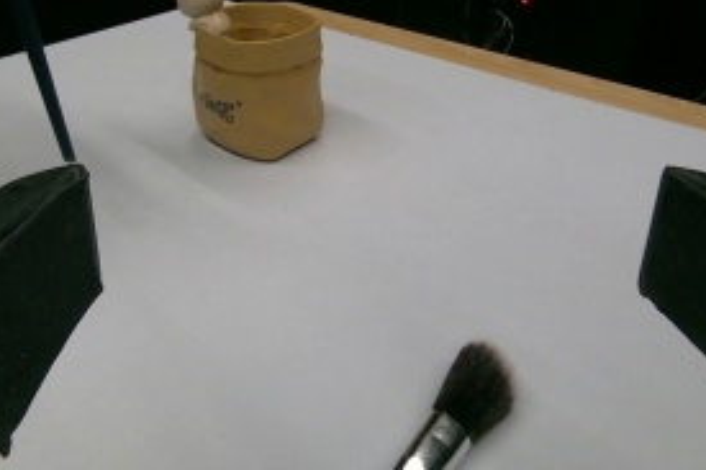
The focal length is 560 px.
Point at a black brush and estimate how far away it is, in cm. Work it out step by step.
Location: (455, 404)
Endpoints: (435, 403), (487, 432)
Size in pixels = sqrt((487 - 435)**2 + (432 - 403)**2) = 60 px
Actual size ~ 1.8 cm
Depth = focal length * actual size / size in pixels = 560 * 1.8 / 60 = 16.8 cm
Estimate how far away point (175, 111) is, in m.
0.401
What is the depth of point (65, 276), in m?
0.079
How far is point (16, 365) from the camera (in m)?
0.068
